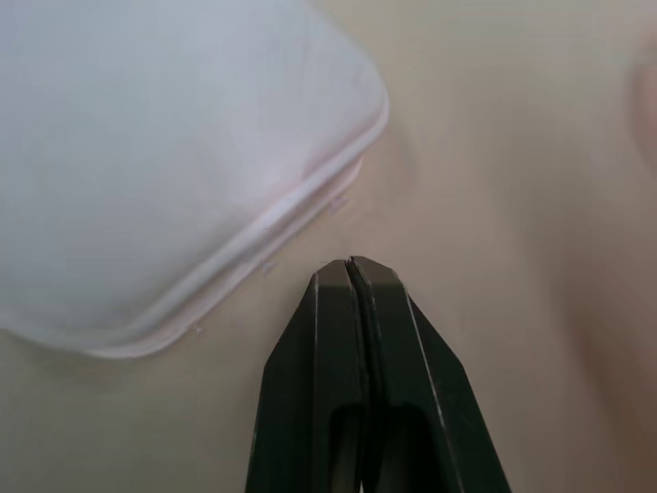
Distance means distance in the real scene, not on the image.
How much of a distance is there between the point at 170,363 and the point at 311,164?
0.05 meters

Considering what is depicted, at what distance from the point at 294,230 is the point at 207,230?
20 millimetres

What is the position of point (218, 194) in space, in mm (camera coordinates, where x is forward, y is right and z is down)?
(84, -22, -11)

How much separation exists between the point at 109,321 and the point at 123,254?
0.01 meters

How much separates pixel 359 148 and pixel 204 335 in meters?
0.06

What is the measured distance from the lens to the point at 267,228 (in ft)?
0.29

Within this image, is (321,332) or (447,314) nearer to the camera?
(321,332)

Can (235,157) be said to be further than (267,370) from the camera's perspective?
Yes

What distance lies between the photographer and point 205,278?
0.08 metres

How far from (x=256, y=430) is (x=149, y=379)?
1.39 inches

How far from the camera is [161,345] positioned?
8.1 centimetres

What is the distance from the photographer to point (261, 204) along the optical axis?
0.285 ft

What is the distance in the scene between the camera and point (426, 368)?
60 mm

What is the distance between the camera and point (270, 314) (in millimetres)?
90

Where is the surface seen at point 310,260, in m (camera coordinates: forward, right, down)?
(0.094, -0.003, 0.003)

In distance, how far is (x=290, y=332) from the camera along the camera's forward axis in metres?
0.07

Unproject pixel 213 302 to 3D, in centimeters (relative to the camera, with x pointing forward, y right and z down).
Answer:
(8.5, -2.3, 1.2)

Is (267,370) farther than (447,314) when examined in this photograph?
No

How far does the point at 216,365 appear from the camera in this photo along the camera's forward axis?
3.42 inches

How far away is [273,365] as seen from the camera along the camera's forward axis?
63 mm

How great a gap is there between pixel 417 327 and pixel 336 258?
0.113ft
